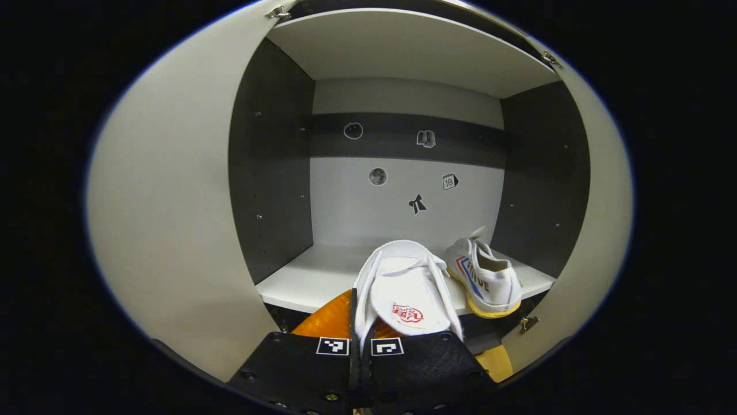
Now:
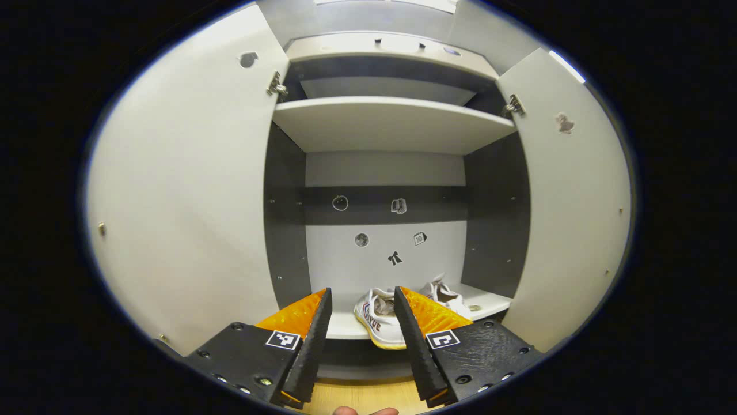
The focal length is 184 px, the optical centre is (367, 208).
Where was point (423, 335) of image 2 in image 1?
on the gripper
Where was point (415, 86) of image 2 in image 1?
out of view
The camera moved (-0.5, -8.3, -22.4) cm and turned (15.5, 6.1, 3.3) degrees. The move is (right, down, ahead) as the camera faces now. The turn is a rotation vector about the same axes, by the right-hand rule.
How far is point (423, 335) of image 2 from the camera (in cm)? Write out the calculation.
In image 1: it moves with the camera, so can't triangulate
Estimated depth ≈ 7.3 cm
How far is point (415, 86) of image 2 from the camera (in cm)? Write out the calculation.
In image 1: out of view, so can't triangulate
Estimated depth ≈ 35.1 cm
